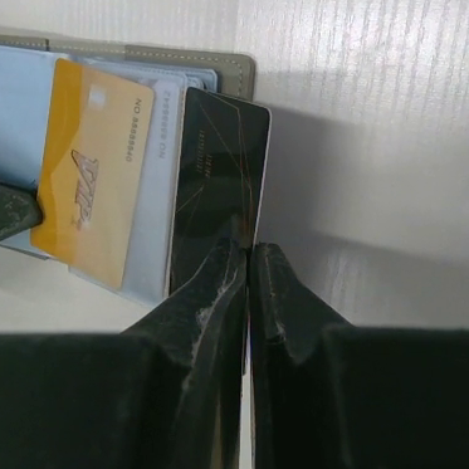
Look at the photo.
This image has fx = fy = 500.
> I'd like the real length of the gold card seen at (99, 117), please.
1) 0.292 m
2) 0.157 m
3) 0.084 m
3
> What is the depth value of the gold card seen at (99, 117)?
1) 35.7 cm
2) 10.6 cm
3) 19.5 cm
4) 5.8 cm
3
